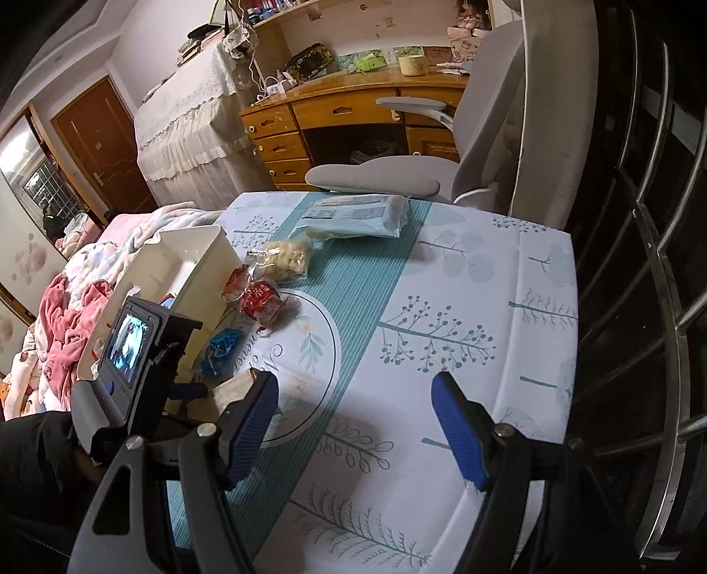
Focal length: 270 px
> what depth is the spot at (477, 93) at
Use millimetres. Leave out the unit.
399
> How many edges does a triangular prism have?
nine
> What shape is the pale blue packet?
flat and roughly rectangular
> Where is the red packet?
The red packet is on the table, next to the open cream bin.
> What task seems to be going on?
Someone seems to be moving small packets between the table and a bin with a gripper.
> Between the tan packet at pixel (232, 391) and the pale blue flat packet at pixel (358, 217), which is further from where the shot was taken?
pale blue flat packet
